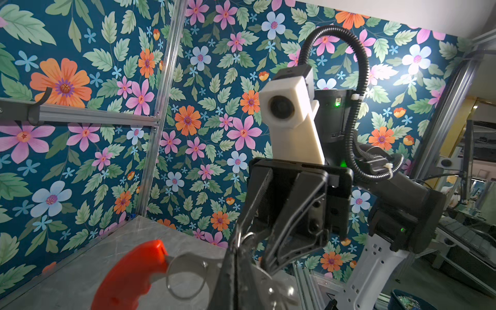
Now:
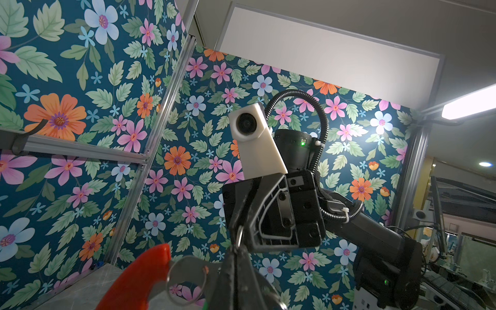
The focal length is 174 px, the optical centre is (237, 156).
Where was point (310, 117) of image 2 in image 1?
[329, 61]
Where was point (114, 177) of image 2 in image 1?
[130, 140]
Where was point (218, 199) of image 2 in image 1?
[230, 156]
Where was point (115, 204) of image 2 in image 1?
[136, 165]
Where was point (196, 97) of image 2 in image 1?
[199, 48]
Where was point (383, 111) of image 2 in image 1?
[421, 45]
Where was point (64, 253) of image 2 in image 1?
[101, 208]
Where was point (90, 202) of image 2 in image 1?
[113, 165]
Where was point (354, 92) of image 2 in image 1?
[386, 22]
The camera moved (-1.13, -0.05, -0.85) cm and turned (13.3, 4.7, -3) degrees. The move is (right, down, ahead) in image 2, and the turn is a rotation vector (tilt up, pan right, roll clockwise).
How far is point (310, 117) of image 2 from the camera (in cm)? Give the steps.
In image 1: (329, 61)
Lens distortion: small, but non-square pixels can throw off triangulation
Depth ≈ 73.0 cm
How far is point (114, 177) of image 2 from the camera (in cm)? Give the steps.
In image 1: (130, 140)
Lens distortion: small
With the camera's turn undone = (130, 140) rotated by (-13.3, -4.7, 3) degrees = (109, 175)
Disparity in x = 109 - 114 = -5 px, too small to triangulate
Depth ≈ 61.7 cm
